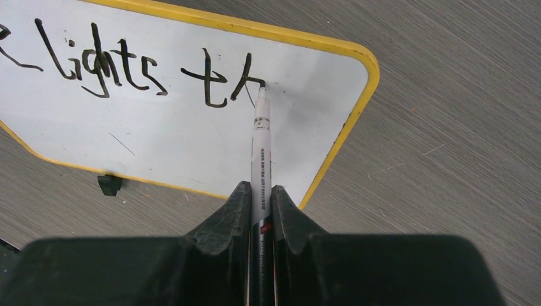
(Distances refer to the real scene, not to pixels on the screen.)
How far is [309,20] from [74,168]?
329mm

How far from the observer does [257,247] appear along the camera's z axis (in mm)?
106

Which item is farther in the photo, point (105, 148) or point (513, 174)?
point (513, 174)

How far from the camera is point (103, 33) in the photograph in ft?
0.54

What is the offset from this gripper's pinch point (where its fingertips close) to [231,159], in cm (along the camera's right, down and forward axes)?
(-3.0, -1.5, 10.3)

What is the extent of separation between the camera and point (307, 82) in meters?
0.17

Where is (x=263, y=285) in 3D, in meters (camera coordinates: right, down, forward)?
(-0.001, 0.046, 0.097)

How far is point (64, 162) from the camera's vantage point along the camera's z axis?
0.30m

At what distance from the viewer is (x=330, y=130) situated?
200 mm

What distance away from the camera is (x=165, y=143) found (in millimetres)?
247

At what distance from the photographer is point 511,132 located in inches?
12.82

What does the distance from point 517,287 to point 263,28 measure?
0.45 m

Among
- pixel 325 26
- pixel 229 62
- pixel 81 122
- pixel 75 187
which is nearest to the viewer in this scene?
pixel 229 62

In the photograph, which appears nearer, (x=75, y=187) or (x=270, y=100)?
(x=270, y=100)

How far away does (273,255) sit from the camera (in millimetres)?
106

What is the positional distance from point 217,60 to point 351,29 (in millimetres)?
208

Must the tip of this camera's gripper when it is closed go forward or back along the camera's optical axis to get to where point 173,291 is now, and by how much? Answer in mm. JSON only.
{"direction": "back", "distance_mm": 115}

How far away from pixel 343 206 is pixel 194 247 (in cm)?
31.8

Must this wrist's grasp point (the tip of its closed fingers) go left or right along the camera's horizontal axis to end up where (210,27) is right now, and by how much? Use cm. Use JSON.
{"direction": "left", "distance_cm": 2.8}

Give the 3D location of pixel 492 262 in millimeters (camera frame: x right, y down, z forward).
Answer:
(286, 135, 347)

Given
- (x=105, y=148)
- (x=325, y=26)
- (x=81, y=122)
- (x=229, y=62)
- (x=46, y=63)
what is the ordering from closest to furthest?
(x=229, y=62) < (x=46, y=63) < (x=81, y=122) < (x=105, y=148) < (x=325, y=26)

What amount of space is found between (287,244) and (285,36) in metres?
0.12

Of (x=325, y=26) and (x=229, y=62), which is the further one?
(x=325, y=26)

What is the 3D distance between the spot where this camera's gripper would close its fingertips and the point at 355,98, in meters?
0.08

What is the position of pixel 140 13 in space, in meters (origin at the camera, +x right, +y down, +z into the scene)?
(-0.070, -0.078, 0.149)

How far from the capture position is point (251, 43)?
155 mm

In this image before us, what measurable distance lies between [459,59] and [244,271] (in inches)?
13.77
